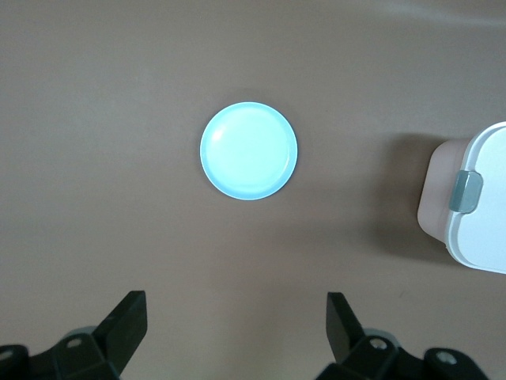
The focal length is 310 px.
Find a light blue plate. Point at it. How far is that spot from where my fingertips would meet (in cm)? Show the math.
Where the fingertips would meet: pixel (236, 309), depth ≈ 16.4 cm
Light blue plate: pixel (248, 144), depth ≈ 59.7 cm
Ahead = object depth − fingertip depth = 59.7 − 16.4 = 43.3 cm
Right of the fingertips ≈ -0.3 cm
Down from the fingertips ≈ -15.7 cm
Straight-line distance = √(ahead² + right² + down²) = √(43.3² + (-0.3)² + (-15.7)²) = 46.1 cm
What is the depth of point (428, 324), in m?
0.671
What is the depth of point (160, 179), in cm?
60.6
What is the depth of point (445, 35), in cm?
58.7
